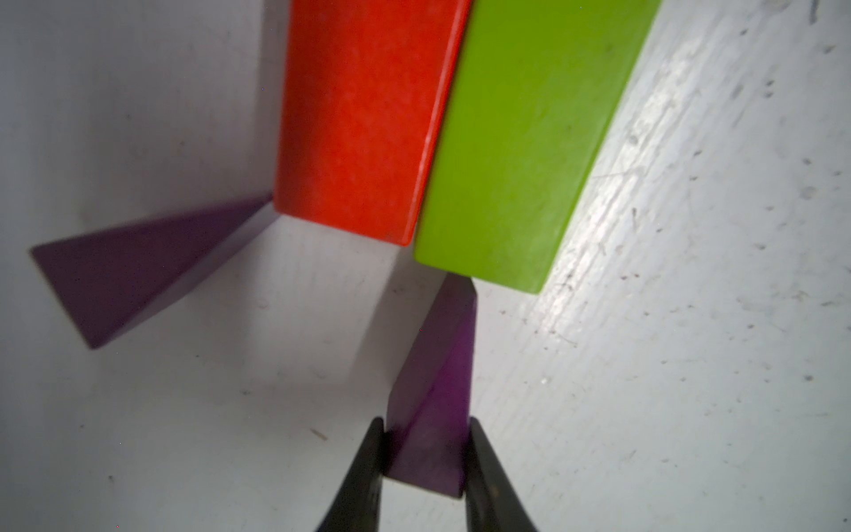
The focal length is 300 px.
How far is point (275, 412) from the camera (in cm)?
11.9
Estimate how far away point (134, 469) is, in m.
0.133
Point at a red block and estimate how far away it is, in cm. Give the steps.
Pixel: (370, 52)
Endpoints: (285, 85), (440, 123)
Span in pixels = sqrt((440 - 285)^2 + (123 - 85)^2) = 160 px
Physical span ≈ 2.8 cm
Depth = focal length * physical span / span in pixels = 300 * 2.8 / 160 = 5.2 cm
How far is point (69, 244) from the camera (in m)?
0.066
